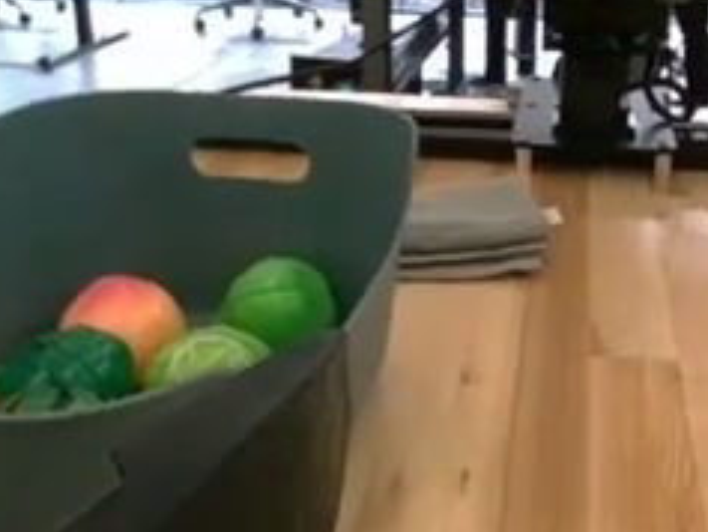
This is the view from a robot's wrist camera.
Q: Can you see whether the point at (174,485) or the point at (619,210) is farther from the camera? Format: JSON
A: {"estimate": "point at (619,210)"}
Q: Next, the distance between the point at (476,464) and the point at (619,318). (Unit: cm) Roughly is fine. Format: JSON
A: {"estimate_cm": 15}
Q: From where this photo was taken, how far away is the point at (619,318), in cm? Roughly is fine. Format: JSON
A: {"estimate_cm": 51}
